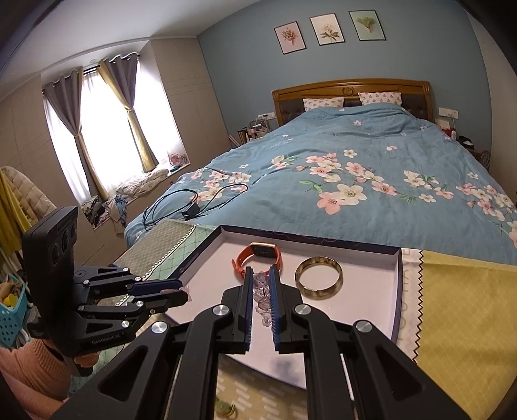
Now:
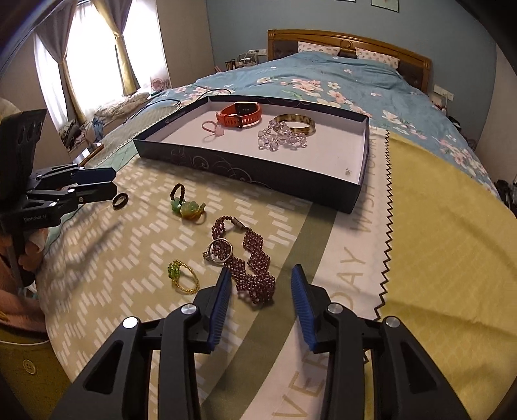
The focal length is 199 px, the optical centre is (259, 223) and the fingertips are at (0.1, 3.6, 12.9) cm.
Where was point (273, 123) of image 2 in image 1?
[297, 280]
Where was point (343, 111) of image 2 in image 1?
[372, 246]
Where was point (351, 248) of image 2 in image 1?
out of view
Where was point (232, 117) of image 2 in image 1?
[251, 272]
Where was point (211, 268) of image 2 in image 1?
out of view
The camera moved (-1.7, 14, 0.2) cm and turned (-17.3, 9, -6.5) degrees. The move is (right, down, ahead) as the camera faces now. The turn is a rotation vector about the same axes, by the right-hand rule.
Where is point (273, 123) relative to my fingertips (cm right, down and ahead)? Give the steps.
In image 1: (297, 280)
Lens distortion: too large to triangulate
Estimated depth: about 23.9 cm
Right of the camera: about 1.8 cm
Down from the camera: about -13.3 cm
Offset = (right, down, depth) - fingertips = (1.8, -13.3, 23.9) - (0.1, 3.6, 12.9) = (1.7, -16.9, 11.0) cm
Is that point where the fingertips would close? no
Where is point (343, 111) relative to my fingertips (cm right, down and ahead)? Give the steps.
In image 1: (372, 246)
Lens distortion: too large to triangulate
Estimated depth: about 24.5 cm
Right of the camera: about 12.7 cm
Down from the camera: about -16.9 cm
Offset = (right, down, depth) - fingertips = (12.7, -16.9, 24.5) - (0.1, 3.6, 12.9) = (12.6, -20.5, 11.6) cm
Is that point where the fingertips would close? no
